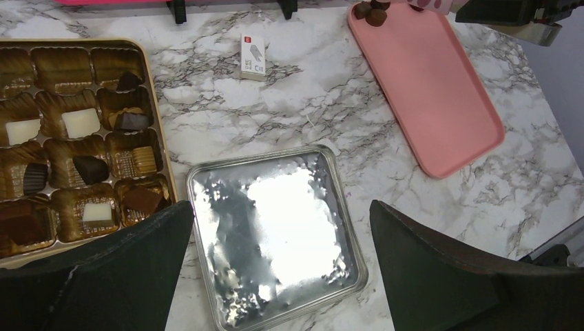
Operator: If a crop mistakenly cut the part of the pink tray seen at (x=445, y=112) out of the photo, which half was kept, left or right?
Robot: left
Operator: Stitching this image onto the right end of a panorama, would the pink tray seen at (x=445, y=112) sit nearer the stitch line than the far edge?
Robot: no
